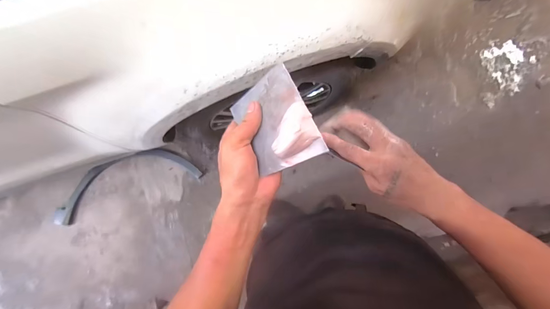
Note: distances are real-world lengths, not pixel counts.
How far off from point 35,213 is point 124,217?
469 mm

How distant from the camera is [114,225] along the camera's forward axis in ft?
4.763

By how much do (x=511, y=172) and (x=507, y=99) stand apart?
339 mm

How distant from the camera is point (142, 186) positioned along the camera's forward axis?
1.425 meters

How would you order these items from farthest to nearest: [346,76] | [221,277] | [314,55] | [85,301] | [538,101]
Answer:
[85,301] > [538,101] > [346,76] > [314,55] > [221,277]

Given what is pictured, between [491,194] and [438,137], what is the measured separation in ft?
1.152

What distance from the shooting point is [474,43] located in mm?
1323

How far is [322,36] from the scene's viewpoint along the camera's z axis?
0.609 meters

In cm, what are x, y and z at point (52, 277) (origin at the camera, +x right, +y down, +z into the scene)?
(-116.5, 64.5, 144.2)

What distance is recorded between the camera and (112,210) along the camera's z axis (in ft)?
4.794

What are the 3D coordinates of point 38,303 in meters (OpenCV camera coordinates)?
(-1.230, 0.776, 1.428)

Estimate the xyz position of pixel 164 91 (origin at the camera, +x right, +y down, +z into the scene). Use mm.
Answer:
(-250, -143, 624)

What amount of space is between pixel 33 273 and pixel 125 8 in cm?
163.4

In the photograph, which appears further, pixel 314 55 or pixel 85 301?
pixel 85 301

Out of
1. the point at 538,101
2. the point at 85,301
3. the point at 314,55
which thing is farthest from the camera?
the point at 85,301

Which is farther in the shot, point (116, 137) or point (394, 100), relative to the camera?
point (394, 100)

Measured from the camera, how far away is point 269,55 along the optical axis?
0.594 metres

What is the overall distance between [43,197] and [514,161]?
232.4 centimetres

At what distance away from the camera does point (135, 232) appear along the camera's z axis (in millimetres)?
1433

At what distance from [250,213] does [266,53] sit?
0.390 m

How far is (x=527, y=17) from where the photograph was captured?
4.307ft

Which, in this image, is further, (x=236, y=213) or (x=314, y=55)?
(x=314, y=55)

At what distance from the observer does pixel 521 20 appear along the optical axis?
130.8 centimetres
